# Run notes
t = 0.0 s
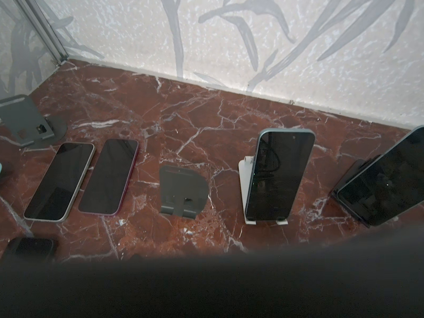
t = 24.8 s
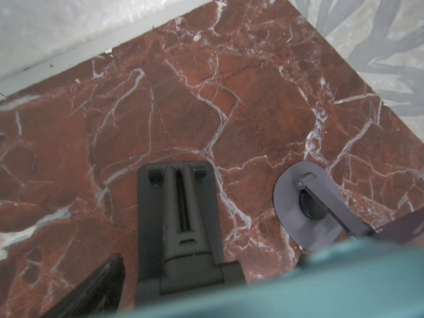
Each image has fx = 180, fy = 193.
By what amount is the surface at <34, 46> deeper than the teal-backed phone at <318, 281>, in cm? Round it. My estimate is 12 cm.
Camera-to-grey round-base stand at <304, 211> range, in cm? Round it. It's roughly 19 cm from the lens.
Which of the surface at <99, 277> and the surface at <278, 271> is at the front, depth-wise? The closer one is the surface at <99, 277>.
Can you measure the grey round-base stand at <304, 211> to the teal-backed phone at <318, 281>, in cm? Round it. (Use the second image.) About 14 cm, straight-line.
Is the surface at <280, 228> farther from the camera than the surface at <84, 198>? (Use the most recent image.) Yes
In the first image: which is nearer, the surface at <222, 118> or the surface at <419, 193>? It's the surface at <419, 193>.
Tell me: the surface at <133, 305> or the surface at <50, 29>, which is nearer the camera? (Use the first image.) That would be the surface at <133, 305>.
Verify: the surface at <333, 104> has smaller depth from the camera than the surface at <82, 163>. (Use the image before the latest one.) No
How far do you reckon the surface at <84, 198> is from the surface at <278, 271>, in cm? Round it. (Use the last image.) 19 cm
